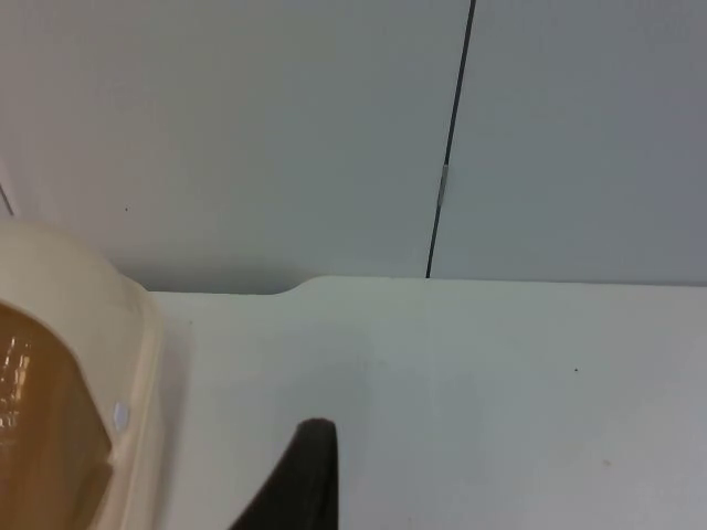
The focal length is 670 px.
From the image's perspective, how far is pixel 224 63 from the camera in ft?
1.70

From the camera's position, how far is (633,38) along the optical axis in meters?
0.50

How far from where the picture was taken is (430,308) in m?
0.67

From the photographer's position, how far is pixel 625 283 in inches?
27.80

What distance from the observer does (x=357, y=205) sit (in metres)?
0.63

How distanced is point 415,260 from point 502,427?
193mm

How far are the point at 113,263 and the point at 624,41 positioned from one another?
50.8 centimetres

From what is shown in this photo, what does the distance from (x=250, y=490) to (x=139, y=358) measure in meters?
0.15

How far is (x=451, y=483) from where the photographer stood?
1.767 feet

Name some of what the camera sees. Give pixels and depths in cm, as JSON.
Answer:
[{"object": "grey partition wall", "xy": [276, 133], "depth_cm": 56.7}]

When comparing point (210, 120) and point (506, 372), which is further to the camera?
point (506, 372)

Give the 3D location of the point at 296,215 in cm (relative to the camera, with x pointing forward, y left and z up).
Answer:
(63.9, 5.3, 6.5)

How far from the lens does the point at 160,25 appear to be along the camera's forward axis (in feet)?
1.63

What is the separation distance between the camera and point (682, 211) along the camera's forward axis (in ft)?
2.06

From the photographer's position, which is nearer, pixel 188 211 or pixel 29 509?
pixel 29 509

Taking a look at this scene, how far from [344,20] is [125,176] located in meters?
0.25

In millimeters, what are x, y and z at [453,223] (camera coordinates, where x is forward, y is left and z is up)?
(644, -97, 58)

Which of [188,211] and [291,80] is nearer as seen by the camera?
[291,80]
